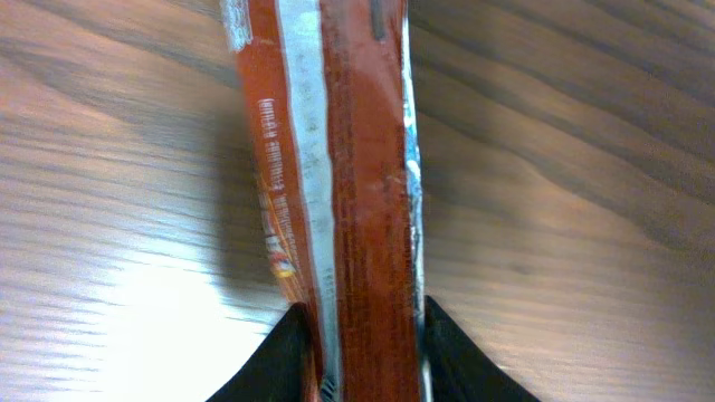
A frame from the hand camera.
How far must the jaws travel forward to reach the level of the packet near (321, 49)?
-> 1.0 centimetres.
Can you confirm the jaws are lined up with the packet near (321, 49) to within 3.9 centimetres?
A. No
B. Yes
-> A
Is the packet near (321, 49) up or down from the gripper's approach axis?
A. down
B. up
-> B
